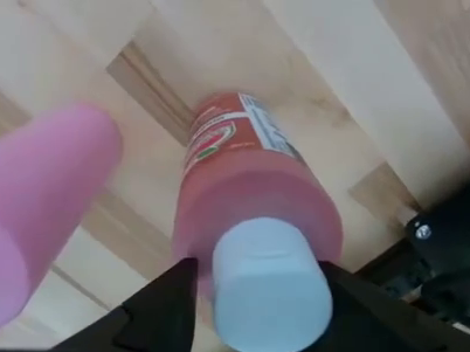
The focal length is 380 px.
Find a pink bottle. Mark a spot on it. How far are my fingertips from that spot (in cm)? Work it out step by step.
Where the fingertips would meet: pixel (259, 274), depth: about 10.9 cm
Pink bottle: pixel (258, 229), depth: about 9.3 cm
Ahead = object depth - fingertip depth = 9.3 - 10.9 = -1.6 cm
Right of the fingertips: about -0.2 cm
Down from the fingertips: about -1.4 cm
Distance = sqrt(ahead^2 + right^2 + down^2) = sqrt((-1.6)^2 + (-0.2)^2 + (-1.4)^2) = 2.1 cm
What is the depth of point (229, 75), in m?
0.213
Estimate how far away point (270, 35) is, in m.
0.205
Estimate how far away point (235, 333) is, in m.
0.085
